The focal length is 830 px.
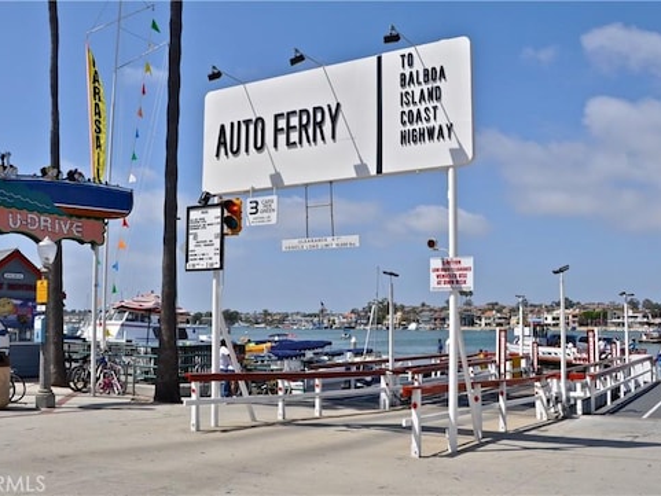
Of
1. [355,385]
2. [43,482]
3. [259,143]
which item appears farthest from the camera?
[355,385]

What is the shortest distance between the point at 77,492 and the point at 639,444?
8.45 meters

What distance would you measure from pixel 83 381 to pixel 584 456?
44.0 feet

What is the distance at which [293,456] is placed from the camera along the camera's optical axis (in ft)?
35.6

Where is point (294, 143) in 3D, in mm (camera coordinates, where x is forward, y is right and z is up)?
(14710, -637, 1861)

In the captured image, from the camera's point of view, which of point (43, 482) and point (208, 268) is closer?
point (43, 482)

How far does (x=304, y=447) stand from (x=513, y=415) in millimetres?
7330

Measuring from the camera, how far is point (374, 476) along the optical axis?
9.60 meters

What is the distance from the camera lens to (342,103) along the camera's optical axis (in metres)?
14.1

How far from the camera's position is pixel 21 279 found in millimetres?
24700

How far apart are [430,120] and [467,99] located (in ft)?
2.24

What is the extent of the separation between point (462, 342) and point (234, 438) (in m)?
3.78

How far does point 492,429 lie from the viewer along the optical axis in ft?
48.0

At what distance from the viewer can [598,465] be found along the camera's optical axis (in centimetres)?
1062

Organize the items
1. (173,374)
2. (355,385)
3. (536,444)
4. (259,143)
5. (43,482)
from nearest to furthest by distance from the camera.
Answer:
(43,482)
(536,444)
(259,143)
(173,374)
(355,385)

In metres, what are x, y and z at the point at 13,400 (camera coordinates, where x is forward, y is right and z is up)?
(16.85, -6.51, -3.13)

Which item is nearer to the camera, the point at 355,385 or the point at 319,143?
the point at 319,143

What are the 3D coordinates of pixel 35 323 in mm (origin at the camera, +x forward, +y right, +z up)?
(28358, -10197, -2608)

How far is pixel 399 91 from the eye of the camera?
44.0 feet

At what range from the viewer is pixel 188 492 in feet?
27.5

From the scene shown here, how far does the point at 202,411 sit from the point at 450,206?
7.30 meters

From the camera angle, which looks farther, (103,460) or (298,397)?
(298,397)

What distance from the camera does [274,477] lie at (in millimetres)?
9327
